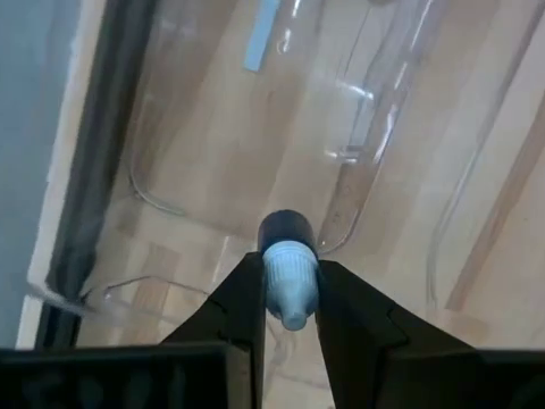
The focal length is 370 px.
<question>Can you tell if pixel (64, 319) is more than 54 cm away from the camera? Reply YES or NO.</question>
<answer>NO</answer>
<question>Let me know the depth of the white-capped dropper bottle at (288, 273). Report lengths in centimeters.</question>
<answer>9.7 cm</answer>
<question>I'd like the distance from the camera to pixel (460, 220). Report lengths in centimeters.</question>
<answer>22.8 cm</answer>
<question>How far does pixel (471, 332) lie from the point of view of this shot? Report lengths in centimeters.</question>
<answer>24.3 cm</answer>
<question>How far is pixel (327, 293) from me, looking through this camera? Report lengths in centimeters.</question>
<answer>8.6 cm</answer>
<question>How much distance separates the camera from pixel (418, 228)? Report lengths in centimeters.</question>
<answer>23.0 cm</answer>
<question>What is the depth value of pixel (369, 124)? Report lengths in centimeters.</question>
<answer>21.8 cm</answer>
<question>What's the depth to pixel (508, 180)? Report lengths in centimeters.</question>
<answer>22.3 cm</answer>
